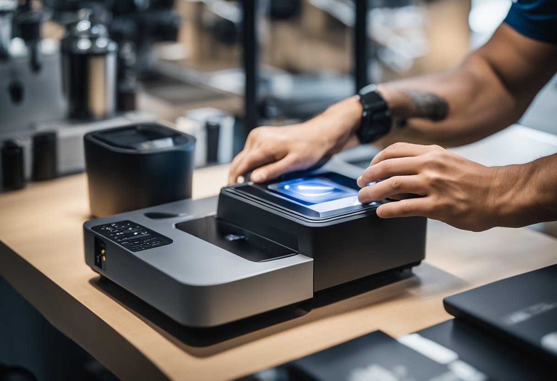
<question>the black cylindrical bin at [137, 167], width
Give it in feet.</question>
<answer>0.5 ft</answer>
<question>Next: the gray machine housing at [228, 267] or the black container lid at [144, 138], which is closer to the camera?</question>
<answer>the gray machine housing</answer>
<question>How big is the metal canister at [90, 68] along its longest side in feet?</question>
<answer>0.6 ft</answer>
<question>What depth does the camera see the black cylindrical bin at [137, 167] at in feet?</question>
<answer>4.1 ft</answer>
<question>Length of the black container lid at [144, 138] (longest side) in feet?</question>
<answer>0.5 ft</answer>
